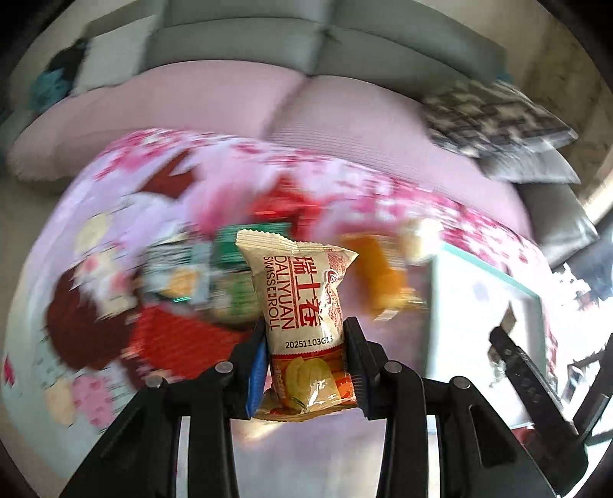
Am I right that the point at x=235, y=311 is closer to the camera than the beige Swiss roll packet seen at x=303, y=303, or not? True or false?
False.
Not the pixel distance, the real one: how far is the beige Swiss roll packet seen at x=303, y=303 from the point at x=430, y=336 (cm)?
Around 21.2 cm.
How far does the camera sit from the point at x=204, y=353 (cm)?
Around 17.9 cm.
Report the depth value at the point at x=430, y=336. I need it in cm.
Around 23.9 cm.
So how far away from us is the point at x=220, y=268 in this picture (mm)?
Around 220 mm.
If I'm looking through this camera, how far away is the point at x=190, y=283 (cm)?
Around 20.3 cm.
